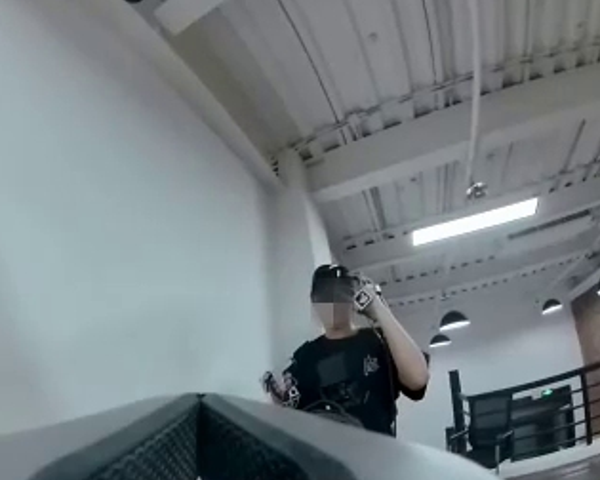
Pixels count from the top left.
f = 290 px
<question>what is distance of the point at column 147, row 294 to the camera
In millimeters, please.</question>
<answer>777 millimeters</answer>
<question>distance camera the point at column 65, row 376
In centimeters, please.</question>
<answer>45.4 centimeters</answer>
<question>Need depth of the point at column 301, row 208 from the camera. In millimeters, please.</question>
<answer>2009 millimeters</answer>
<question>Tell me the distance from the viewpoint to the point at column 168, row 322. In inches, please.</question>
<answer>32.7 inches</answer>
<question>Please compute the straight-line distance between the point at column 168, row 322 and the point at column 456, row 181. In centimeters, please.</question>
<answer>310.0 centimeters</answer>
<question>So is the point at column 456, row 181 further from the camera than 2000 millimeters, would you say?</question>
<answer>yep</answer>
